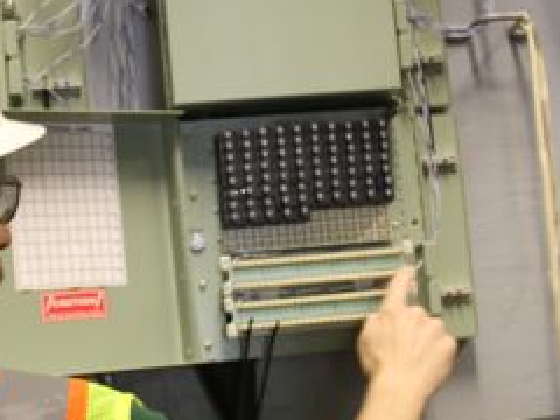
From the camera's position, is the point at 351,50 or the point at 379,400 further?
the point at 351,50

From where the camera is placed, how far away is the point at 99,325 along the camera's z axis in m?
1.44

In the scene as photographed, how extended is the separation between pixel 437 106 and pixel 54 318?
719 mm

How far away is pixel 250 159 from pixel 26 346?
1.43 ft

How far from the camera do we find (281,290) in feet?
4.81

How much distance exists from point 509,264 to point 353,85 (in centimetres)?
46

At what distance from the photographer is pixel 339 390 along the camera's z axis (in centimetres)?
162

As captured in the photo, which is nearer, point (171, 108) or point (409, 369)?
point (409, 369)

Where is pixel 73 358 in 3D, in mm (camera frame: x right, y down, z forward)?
(-308, 221, 1418)

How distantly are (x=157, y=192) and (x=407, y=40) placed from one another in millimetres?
448

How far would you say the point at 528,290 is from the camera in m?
1.70

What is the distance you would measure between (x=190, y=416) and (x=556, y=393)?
24.9 inches

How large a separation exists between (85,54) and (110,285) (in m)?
0.40

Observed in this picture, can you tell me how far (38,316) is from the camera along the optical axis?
1.41 meters

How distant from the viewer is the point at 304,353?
1570 mm

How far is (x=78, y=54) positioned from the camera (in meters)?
1.56

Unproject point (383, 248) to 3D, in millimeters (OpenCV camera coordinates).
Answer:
(156, 60, 1483)

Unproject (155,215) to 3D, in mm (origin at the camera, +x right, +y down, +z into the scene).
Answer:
(-193, 10, 1493)

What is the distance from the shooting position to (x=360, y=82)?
1474mm

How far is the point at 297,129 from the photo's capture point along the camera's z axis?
1.51m
